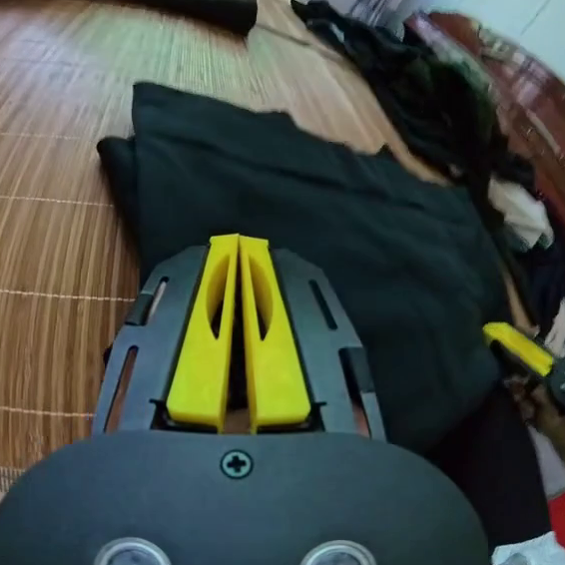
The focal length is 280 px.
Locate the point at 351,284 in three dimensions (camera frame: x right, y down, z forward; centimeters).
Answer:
(5.4, 0.2, 21.8)

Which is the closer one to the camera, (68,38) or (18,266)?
(18,266)

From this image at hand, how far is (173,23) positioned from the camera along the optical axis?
290 millimetres

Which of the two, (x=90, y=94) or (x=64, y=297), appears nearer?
(x=64, y=297)

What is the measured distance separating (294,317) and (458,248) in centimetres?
37.5

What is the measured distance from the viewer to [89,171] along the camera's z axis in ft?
0.508

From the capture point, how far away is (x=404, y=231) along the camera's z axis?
29.6 cm

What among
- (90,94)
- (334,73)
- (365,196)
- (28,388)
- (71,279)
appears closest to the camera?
(28,388)

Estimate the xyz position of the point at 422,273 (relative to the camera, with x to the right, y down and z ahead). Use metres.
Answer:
(0.145, -0.007, 0.276)

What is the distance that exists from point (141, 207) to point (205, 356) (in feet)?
0.344

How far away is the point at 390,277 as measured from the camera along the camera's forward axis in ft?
0.812

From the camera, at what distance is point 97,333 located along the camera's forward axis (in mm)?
127

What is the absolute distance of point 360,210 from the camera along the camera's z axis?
26.9 cm

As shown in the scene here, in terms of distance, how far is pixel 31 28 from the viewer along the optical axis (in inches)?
6.23

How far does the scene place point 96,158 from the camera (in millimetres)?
161

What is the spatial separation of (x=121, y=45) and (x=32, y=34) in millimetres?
126

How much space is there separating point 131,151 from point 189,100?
87 mm

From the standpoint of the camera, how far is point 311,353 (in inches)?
3.13

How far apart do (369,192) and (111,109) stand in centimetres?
27.2

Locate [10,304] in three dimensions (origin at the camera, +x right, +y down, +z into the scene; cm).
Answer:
(-14.3, 1.7, 10.4)

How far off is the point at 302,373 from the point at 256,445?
0.087ft

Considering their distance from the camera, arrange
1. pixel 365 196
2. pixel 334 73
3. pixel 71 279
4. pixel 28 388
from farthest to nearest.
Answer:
pixel 334 73 → pixel 365 196 → pixel 71 279 → pixel 28 388

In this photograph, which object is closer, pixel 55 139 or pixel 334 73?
pixel 55 139
